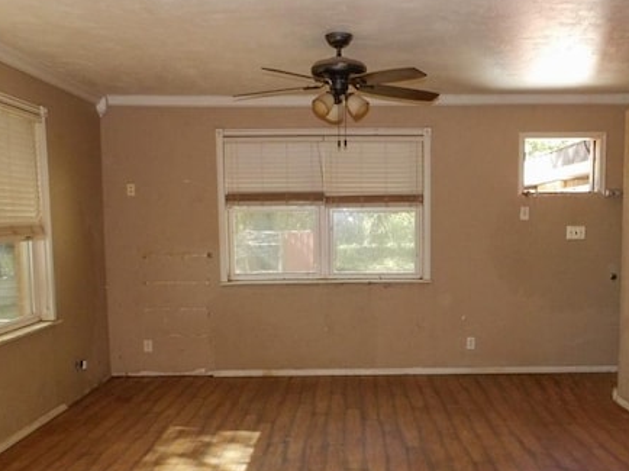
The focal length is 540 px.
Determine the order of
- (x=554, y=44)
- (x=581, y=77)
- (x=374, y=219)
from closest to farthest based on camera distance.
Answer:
(x=554, y=44) → (x=581, y=77) → (x=374, y=219)

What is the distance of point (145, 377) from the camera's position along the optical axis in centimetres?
548

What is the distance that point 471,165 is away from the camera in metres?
5.31

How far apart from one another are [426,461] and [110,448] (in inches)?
84.0

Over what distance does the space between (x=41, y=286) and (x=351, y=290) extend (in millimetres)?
2689

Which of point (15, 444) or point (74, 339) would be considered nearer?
point (15, 444)

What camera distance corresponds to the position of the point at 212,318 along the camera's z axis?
5468 millimetres

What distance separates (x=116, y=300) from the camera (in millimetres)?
5534

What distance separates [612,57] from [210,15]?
2.87 m

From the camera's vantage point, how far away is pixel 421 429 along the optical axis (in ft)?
12.7

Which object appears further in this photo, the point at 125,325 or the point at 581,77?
the point at 125,325

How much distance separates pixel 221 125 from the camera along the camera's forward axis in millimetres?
5449

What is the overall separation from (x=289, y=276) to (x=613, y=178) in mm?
3363

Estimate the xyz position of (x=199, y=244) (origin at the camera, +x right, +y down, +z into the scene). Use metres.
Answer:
(-1.13, 0.10, 5.48)

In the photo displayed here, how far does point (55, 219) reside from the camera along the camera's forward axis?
463cm

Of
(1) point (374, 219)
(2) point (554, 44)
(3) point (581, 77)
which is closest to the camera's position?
(2) point (554, 44)

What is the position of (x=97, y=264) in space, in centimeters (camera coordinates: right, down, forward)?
(-205, 29, 536)

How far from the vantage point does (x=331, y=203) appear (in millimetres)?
5378

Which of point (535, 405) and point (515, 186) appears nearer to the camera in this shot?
point (535, 405)

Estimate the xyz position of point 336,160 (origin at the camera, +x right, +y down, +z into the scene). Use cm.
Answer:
(23, -73, 539)

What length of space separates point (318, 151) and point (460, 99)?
1459 millimetres

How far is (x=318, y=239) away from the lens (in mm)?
5437

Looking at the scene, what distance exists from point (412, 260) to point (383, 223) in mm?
467
